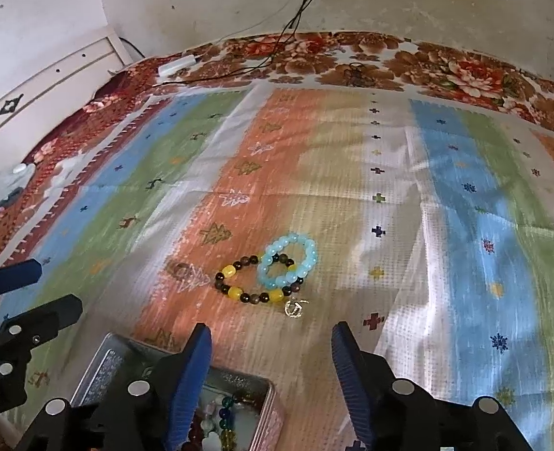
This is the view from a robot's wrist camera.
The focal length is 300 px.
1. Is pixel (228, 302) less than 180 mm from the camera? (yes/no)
No.
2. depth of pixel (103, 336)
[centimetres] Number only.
25.9
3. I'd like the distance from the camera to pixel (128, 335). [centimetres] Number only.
26.2
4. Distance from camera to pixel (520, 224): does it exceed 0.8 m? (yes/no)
No.
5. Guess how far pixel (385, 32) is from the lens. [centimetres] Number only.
79.9
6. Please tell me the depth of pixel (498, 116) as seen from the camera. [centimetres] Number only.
55.7
